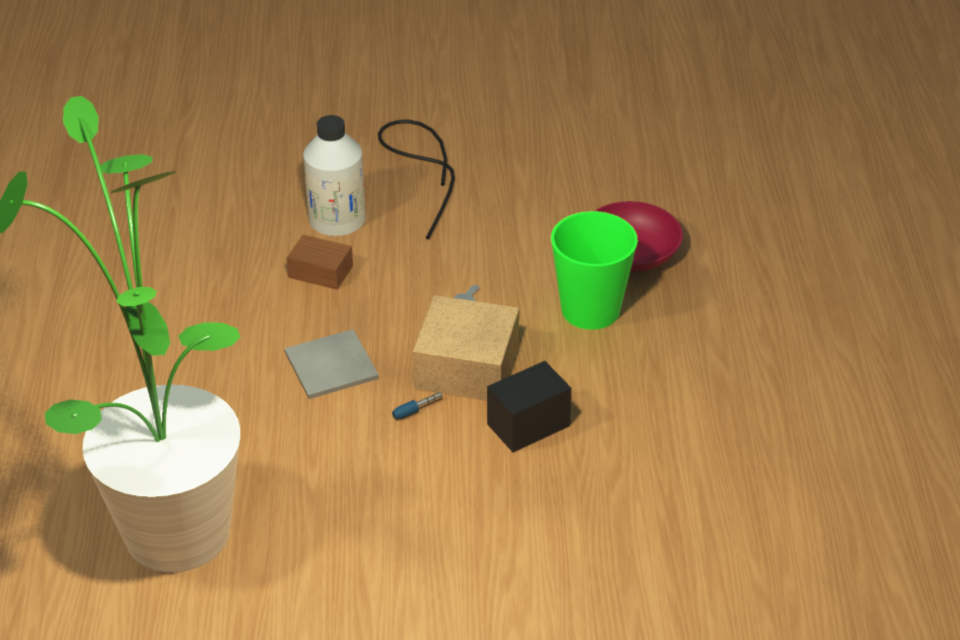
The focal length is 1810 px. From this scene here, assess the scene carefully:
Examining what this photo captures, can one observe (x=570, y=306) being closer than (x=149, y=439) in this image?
No

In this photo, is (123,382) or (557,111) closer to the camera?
(123,382)

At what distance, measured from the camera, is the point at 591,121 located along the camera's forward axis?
2162 mm

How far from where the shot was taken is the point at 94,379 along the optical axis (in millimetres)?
1832

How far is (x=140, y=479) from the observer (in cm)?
156.0

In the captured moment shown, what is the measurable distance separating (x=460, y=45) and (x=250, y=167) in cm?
35.0

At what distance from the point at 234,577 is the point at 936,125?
3.386ft

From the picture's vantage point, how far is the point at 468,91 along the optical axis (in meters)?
2.209

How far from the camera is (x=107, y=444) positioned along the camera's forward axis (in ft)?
5.220

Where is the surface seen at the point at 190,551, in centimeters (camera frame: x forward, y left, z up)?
(162.3, 25.9, -20.7)

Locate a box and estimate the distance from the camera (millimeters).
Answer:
(465, 346), 1790 millimeters

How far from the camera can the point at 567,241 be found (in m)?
1.881

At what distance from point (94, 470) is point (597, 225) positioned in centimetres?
59.8

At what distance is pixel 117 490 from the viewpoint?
155.0 centimetres

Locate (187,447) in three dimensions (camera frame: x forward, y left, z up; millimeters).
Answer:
(1588, 256, -112)

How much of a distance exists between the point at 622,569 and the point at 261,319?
495 mm

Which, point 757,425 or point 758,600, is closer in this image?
point 758,600

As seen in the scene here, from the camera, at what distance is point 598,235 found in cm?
188.8
